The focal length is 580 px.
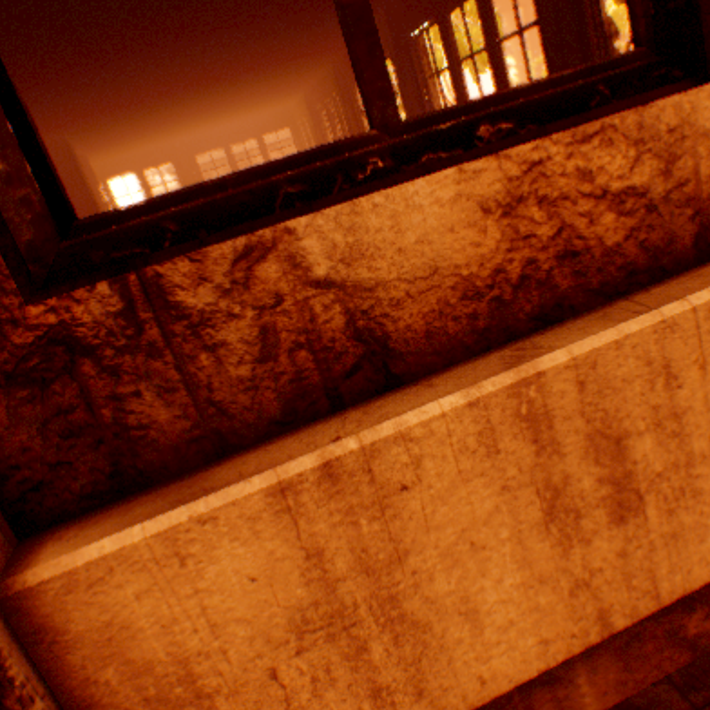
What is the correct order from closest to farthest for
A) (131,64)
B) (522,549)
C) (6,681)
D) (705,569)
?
(6,681), (522,549), (705,569), (131,64)

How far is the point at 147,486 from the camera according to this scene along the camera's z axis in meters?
1.08

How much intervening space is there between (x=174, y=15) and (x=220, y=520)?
26.3ft

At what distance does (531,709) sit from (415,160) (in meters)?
1.34

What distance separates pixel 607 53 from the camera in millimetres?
5748

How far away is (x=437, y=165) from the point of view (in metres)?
1.05

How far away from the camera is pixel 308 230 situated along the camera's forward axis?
1.02 m

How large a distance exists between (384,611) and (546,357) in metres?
0.56

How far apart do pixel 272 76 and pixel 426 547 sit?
15.4 meters

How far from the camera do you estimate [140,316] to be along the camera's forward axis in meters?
1.00

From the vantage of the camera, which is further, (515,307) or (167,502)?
(515,307)

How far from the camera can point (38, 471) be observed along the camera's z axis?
103cm

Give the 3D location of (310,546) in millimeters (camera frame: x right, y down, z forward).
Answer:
(-74, 330, 1041)

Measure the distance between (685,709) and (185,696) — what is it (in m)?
3.52

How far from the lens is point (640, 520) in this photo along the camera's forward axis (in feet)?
3.96

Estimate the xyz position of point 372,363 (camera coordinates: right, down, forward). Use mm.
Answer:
(36, 13, 1116)

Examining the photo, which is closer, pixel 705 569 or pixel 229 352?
pixel 229 352

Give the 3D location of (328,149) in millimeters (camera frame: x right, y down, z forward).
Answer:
(-47, -386, 1067)

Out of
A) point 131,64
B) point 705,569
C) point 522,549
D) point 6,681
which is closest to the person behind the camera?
point 6,681

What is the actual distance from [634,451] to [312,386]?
2.17ft

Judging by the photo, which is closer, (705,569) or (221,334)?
(221,334)

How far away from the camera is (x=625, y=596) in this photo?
1.26m

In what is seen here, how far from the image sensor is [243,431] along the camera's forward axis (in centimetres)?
110
